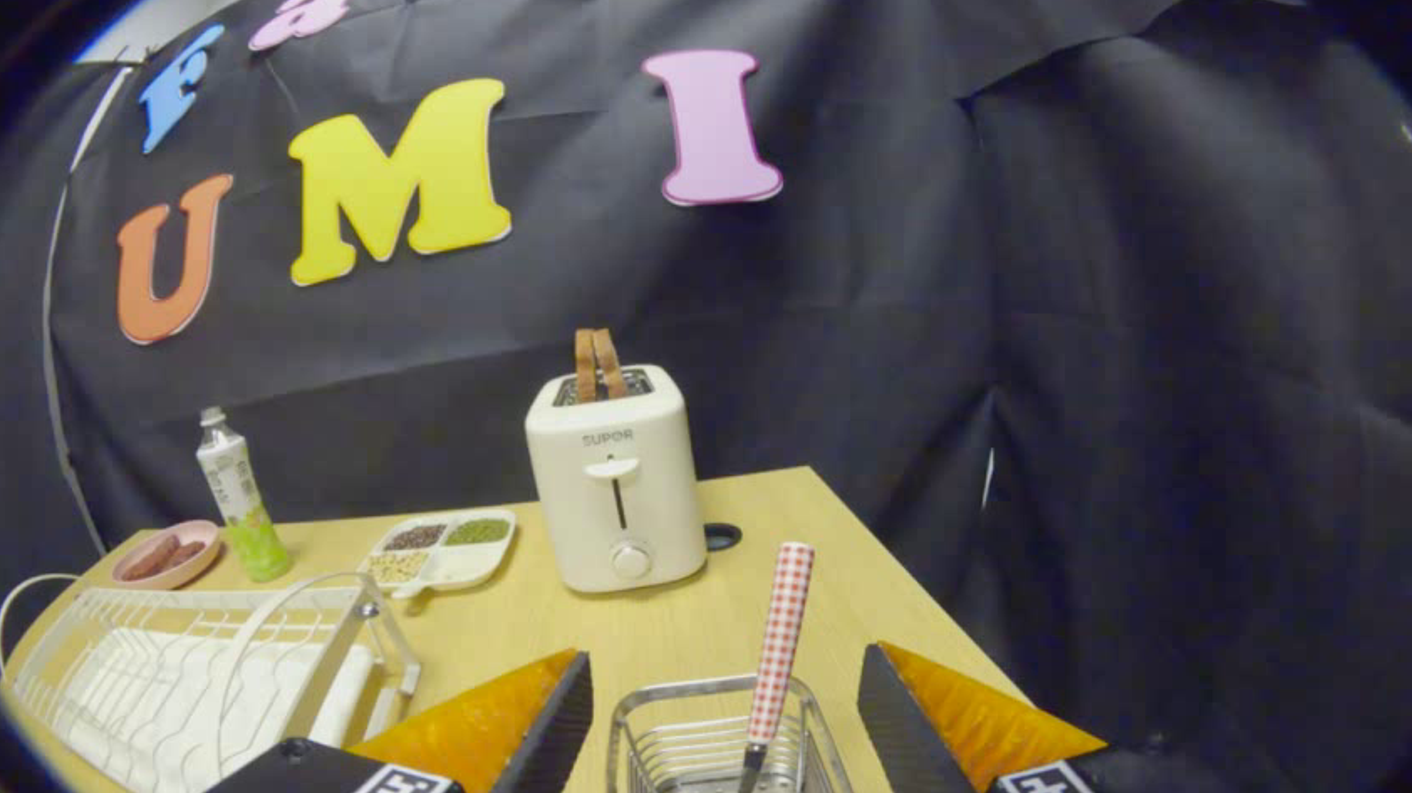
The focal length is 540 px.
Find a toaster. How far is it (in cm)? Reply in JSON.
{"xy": [607, 445], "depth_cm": 38.0}
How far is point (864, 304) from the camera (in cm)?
71.3
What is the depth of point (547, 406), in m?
0.42
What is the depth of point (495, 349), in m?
0.64
